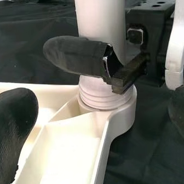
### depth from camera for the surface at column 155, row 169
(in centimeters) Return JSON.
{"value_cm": 18.1}

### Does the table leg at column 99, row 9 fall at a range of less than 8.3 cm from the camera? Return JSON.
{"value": false}

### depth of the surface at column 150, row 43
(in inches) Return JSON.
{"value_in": 5.7}

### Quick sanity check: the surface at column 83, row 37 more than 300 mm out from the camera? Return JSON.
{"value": false}

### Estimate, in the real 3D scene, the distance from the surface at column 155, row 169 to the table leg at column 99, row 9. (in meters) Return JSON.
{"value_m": 0.130}

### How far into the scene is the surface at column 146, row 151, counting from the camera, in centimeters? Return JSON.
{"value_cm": 19.5}

